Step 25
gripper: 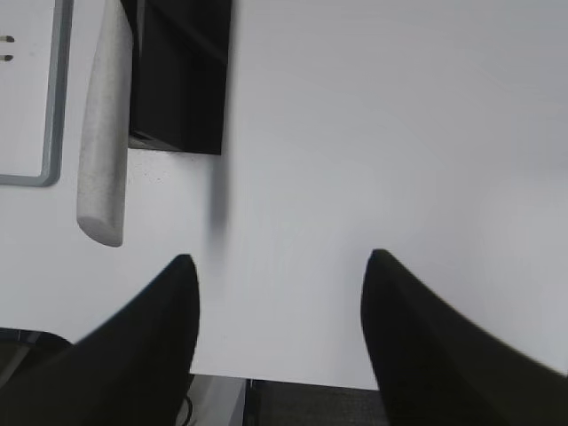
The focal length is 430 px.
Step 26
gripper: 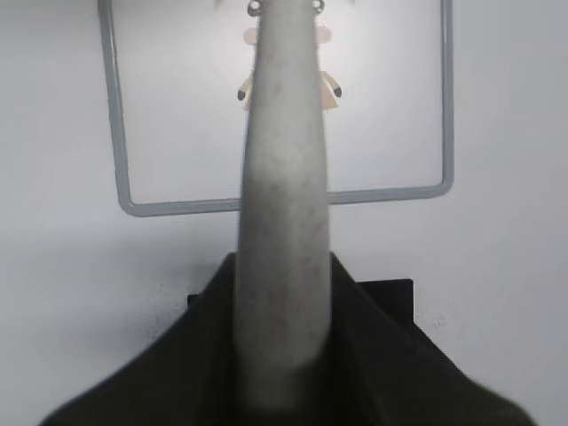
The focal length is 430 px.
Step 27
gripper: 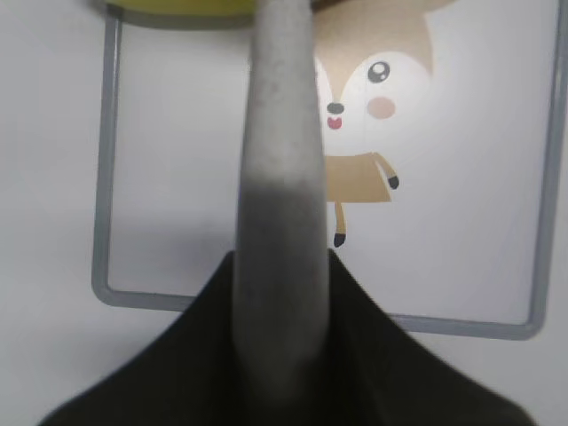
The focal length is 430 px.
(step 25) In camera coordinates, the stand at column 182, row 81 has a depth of 33.1 centimeters.
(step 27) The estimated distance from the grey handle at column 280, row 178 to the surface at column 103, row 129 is 16.0 centimeters.
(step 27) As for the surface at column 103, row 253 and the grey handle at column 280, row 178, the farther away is the surface at column 103, row 253.
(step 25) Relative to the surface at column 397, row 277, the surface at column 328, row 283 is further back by 26.7 centimeters.
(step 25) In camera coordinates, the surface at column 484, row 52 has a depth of 37.0 centimeters.
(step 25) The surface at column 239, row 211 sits 36.8 centimeters from the camera.
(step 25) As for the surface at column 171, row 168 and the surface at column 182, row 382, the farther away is the surface at column 171, row 168.
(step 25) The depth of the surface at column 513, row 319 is 36.7 centimeters.
